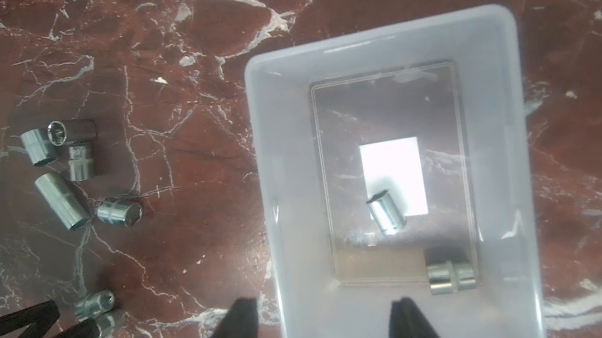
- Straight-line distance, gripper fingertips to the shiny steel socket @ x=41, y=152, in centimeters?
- About 27.8 centimeters straight-line.
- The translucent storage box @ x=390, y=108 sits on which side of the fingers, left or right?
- Right for the translucent storage box @ x=390, y=108.
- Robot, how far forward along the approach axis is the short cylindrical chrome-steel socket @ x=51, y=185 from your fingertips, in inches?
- About 5.8 inches along the axis.
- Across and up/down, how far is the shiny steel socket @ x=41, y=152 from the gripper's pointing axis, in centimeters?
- Move the gripper 22.6 centimeters to the left and 3.9 centimeters down.
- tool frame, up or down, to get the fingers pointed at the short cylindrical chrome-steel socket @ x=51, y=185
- Move down.
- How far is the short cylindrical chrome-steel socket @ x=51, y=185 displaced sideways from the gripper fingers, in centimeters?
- Should be 21.9 centimeters to the left.
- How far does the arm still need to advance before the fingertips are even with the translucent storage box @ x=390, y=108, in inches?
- Roughly 4.8 inches.
